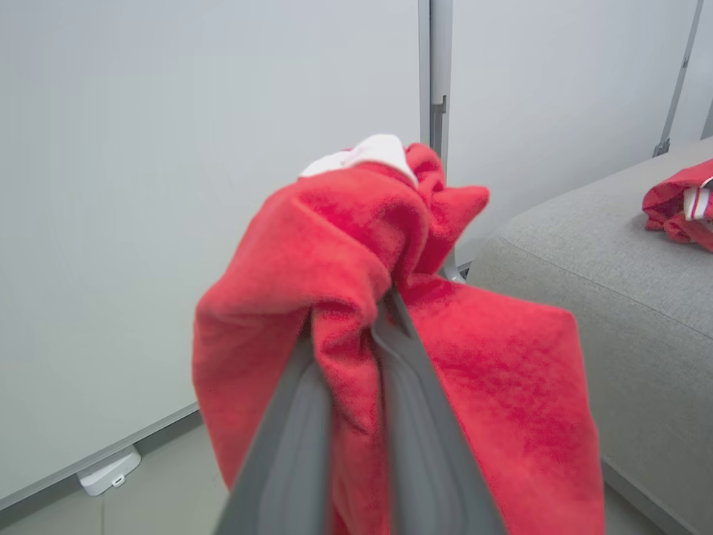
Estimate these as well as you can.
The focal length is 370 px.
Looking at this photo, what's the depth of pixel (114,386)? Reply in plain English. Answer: Measured from the camera, pixel (114,386) is 58.3 cm away.
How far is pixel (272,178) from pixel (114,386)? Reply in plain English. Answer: From pixel (272,178) to pixel (114,386) it is 41.6 cm.
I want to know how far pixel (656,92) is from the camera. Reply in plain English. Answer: The scene depth at pixel (656,92) is 109.5 cm.
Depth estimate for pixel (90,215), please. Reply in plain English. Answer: Looking through the camera, pixel (90,215) is about 47.1 cm away.
